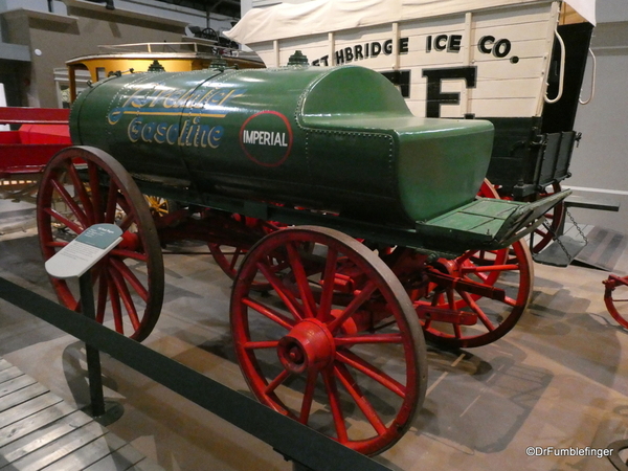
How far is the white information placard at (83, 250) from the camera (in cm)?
231.4
